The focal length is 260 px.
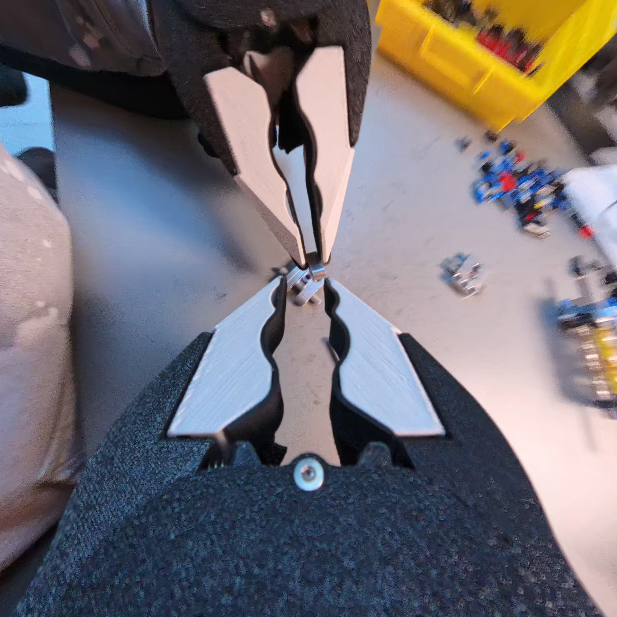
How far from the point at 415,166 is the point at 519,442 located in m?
0.266

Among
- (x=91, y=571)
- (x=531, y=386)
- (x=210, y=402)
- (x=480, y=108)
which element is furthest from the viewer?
(x=480, y=108)

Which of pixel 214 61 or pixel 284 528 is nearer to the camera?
pixel 284 528

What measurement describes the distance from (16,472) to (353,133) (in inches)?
9.02

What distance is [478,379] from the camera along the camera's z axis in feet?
0.678

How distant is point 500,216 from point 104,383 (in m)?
0.374

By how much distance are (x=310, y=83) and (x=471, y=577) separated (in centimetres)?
17.1

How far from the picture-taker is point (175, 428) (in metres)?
0.064

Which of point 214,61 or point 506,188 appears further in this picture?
point 506,188

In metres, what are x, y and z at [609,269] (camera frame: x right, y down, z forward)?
(0.324, -0.042, 0.278)

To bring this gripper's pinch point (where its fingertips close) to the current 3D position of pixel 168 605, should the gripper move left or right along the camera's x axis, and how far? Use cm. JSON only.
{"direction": "left", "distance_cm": 2.0}

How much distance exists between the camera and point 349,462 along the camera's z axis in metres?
0.168

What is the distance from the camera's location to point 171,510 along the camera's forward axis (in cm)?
4.7

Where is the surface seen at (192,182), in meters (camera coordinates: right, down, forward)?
(-0.093, -0.101, 0.208)

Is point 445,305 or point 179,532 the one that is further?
point 445,305

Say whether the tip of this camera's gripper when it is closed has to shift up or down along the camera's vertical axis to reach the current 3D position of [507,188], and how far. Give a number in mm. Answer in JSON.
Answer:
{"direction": "up", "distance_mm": 118}

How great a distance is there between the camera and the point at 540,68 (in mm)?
338

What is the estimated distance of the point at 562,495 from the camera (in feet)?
0.624

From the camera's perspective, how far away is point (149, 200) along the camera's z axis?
0.196m

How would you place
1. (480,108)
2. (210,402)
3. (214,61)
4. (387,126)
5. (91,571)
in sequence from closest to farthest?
(91,571) < (210,402) < (214,61) < (387,126) < (480,108)

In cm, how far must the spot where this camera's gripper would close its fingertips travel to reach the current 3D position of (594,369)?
27.9

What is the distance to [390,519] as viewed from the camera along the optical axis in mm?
46

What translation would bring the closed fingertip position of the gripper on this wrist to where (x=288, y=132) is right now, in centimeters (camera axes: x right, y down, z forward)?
(-1.3, -9.7, 1.2)

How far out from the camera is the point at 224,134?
123mm

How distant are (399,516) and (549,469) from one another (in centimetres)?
23.7

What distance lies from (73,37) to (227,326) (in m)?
0.257

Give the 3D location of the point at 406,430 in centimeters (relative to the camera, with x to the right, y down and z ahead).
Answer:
(2.4, 3.0, 6.4)
